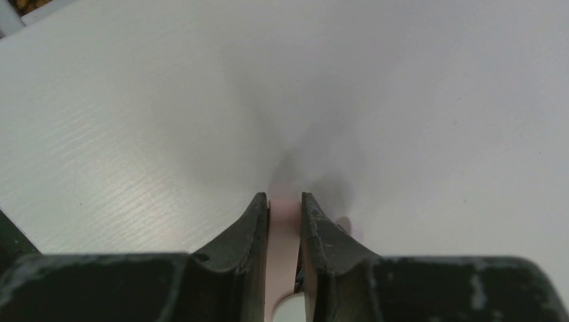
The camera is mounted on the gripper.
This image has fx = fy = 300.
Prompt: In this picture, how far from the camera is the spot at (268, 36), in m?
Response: 0.146 metres

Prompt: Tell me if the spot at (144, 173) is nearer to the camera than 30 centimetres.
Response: Yep

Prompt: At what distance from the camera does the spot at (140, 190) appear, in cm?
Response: 14.7 centimetres

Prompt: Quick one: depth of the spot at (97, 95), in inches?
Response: 5.4 inches

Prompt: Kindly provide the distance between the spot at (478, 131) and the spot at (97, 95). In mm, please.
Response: 203 millimetres

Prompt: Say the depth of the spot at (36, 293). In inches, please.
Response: 1.2 inches

